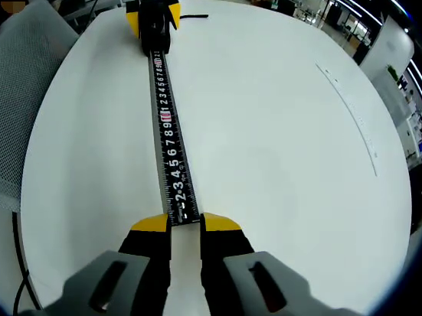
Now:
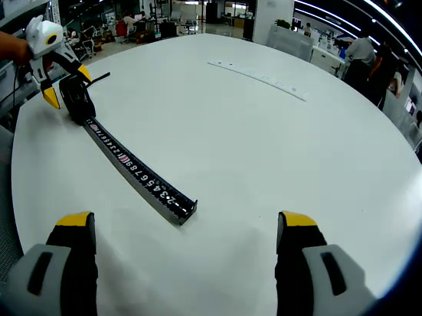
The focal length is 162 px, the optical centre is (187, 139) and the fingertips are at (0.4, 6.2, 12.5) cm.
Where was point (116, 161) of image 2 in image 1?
[156, 113]
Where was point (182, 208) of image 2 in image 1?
[183, 213]
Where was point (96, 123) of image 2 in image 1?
[162, 59]
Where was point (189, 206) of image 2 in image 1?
[192, 217]
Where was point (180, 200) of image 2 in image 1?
[188, 204]
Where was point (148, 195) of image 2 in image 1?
[162, 176]
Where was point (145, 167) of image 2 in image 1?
[180, 141]
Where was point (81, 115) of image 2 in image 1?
[151, 45]
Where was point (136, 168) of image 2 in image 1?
[171, 135]
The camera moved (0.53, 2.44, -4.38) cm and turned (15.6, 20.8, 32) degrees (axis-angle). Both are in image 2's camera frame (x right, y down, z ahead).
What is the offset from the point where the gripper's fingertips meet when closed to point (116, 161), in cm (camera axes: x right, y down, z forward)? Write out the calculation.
Match in image 1: (156, 113)
Lens distortion: small
Corrected for the turn = (156, 113) rotated by (-15.6, -20.8, -32) degrees = (91, 197)
Parallax in y = 197 - 161 = 36 px
Pixels from centre = 197 - 139 = 58 px
Depth = (focal length * move down - pixels from centre * move ahead) / parallax = (162 * 2.44 - 58 * (-4.38)) / 36 = (395.28 - (-254.04)) / 36 = 649.32 / 36 = 18.0 cm
Right of the camera ~ -8.5 cm
Down from the camera ~ 2.6 cm
Offset = (right, down, depth) - fingertips = (-8.5, 2.6, 18.0) - (0.4, 6.2, 12.5) = (-8.9, -3.6, 5.5) cm
Between the fingers? no
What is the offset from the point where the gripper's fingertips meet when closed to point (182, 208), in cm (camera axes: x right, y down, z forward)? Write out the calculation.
Match in image 1: (183, 213)
Lens distortion: small
Corrected for the turn = (183, 213) rotated by (-15.6, -20.8, -32) degrees = (182, 283)
Parallax in y = 283 - 208 = 75 px
Pixels from centre = 283 - 139 = 144 px
Depth = (focal length * move down - pixels from centre * move ahead) / parallax = (162 * 2.44 - 144 * (-4.38)) / 75 = (395.28 - (-630.72)) / 75 = 1026 / 75 = 13.7 cm
Right of the camera ~ -0.5 cm
Down from the camera ~ 6.2 cm
Offset = (right, down, depth) - fingertips = (-0.5, 6.2, 13.7) - (0.4, 6.2, 12.5) = (-0.9, 0.0, 1.2) cm
Between the fingers? maybe
